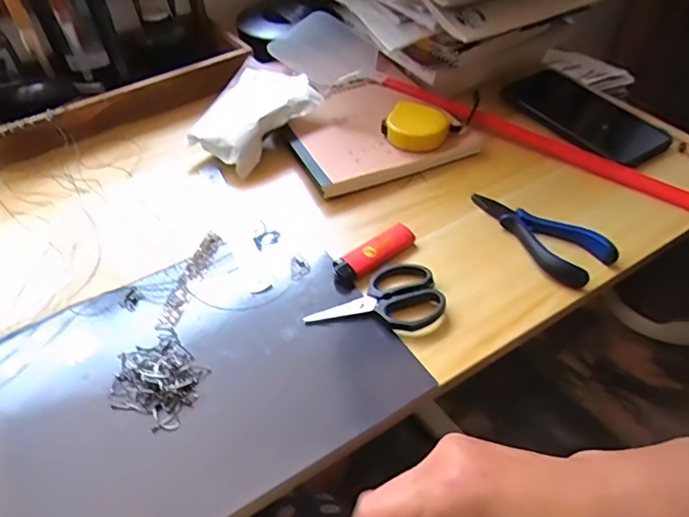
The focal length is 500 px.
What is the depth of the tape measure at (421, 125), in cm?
48.5
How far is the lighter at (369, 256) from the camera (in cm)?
40.2
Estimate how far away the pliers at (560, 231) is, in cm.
41.2
